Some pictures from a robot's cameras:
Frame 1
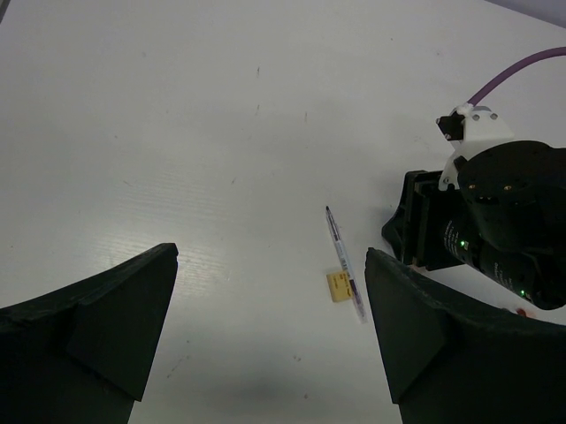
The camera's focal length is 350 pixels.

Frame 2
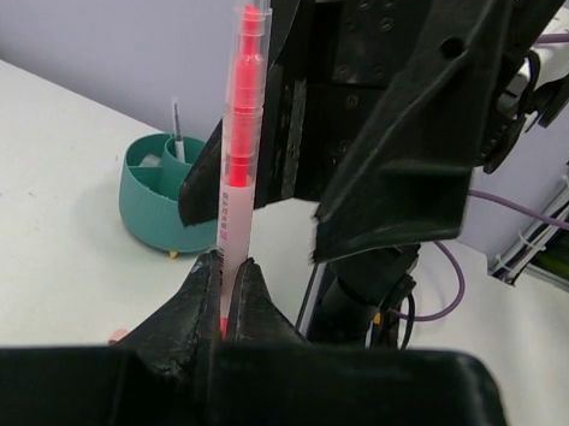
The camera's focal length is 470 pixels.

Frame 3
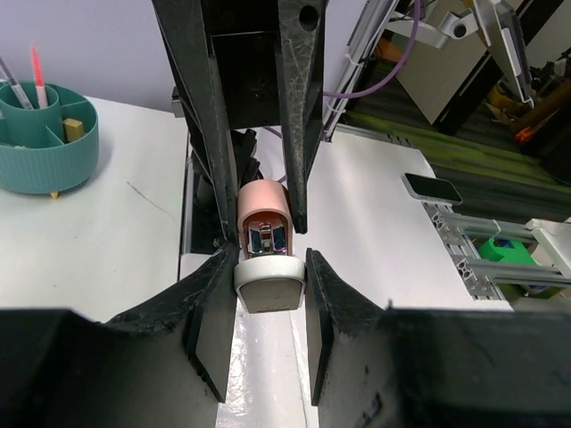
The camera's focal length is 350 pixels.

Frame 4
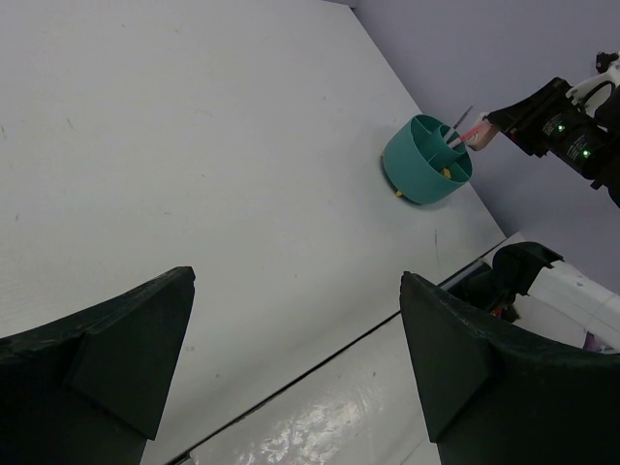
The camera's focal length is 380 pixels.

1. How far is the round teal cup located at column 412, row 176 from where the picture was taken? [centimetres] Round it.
64
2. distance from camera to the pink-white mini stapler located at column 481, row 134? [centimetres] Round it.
61
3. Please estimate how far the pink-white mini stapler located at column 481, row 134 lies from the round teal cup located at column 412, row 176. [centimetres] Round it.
13
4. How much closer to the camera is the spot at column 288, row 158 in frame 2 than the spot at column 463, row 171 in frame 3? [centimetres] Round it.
282
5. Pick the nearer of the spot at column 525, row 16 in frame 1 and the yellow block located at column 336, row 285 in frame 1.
yellow block located at column 336, row 285 in frame 1
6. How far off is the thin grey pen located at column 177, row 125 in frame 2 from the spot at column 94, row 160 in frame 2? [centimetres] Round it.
18
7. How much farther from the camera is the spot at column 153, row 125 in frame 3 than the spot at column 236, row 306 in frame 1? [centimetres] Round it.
28
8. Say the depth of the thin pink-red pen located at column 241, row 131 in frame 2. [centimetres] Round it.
12
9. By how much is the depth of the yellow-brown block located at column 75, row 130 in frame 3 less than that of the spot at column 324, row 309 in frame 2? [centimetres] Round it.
9
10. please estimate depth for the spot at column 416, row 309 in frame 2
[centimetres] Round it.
66
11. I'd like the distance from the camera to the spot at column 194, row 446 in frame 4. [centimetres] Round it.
36
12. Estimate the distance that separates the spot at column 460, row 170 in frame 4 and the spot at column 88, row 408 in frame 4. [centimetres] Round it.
70
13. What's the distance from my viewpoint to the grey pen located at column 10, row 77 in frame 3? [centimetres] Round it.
43
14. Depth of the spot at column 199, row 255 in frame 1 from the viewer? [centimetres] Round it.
38
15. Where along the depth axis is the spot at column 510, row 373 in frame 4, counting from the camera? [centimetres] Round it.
7
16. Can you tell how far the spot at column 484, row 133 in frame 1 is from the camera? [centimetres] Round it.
29
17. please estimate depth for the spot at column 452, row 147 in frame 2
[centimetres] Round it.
16
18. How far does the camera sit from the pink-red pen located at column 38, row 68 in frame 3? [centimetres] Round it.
44
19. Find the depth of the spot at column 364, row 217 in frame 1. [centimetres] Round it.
44
